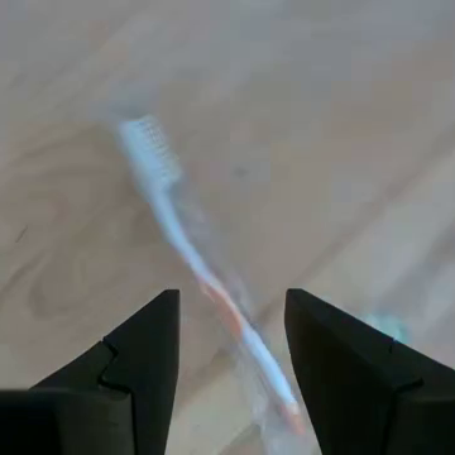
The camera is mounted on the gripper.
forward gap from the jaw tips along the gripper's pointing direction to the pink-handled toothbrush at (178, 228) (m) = 0.07
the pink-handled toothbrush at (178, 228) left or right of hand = left
